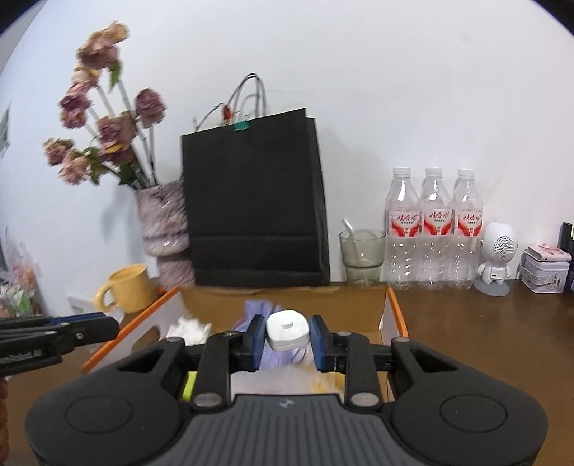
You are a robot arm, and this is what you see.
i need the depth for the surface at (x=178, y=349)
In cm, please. It's about 8.0 centimeters away.
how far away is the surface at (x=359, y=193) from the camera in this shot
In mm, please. Roughly 490 millimeters.
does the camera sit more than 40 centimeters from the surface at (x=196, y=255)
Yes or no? Yes.
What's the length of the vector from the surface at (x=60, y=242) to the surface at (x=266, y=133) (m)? About 1.087 meters, straight-line.
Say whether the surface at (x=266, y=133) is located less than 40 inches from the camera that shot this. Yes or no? Yes.
